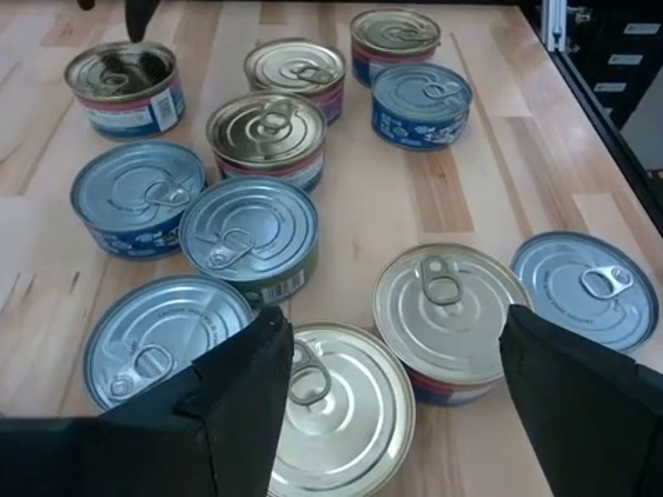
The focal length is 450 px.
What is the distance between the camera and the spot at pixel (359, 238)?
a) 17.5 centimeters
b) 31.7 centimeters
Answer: b
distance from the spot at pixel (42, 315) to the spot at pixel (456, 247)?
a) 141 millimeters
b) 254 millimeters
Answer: b
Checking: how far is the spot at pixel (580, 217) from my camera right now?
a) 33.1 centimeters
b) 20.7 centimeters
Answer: a
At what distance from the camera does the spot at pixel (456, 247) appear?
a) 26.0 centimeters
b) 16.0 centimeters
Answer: a
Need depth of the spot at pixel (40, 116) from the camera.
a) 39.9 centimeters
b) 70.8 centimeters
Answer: a
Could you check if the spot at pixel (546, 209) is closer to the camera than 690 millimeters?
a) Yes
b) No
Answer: a
